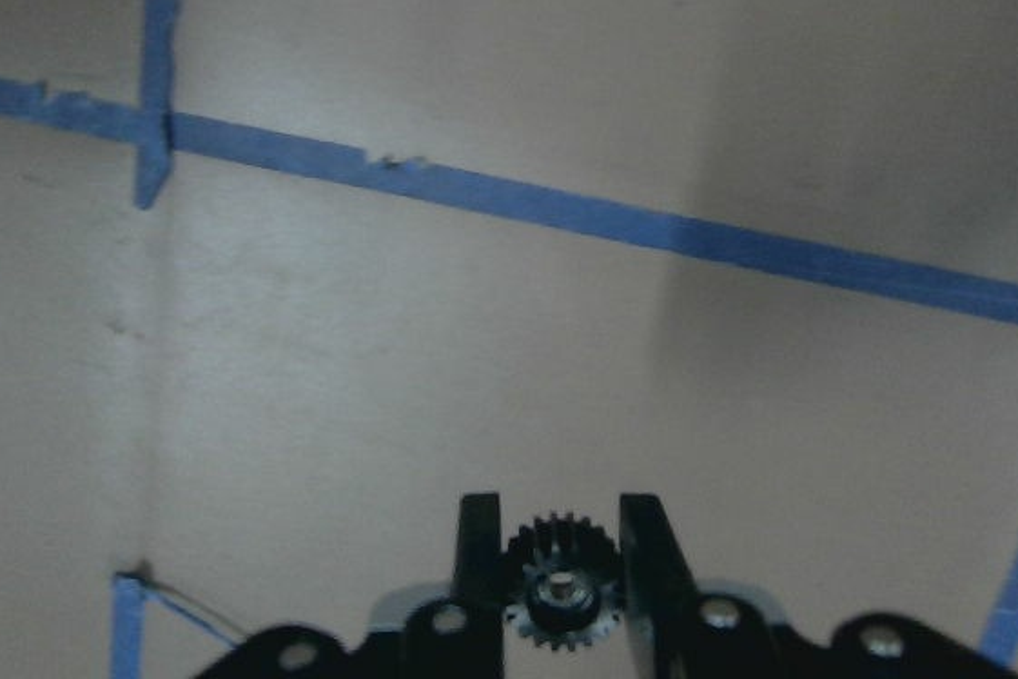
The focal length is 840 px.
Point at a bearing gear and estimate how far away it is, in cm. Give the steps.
Location: (563, 561)
Edge pixels: (563, 518), (563, 645)
Apparent span = 645 − 518 = 127 px
Actual span ≈ 2.0 cm
Distance from the camera = focal length × actual span / apparent span = 840 × 2.0 / 127 = 13.2 cm
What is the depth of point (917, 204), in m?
0.200
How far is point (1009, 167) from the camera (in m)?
0.196
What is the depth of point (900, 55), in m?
0.192
